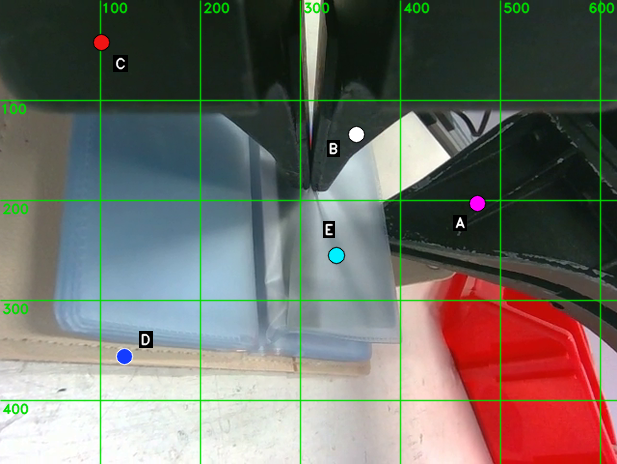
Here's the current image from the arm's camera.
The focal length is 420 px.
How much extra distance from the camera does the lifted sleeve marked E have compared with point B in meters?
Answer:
0.060
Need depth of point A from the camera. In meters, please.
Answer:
0.164
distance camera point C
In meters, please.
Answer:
0.029
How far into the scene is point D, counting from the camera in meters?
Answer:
0.096
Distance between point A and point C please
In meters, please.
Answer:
0.157
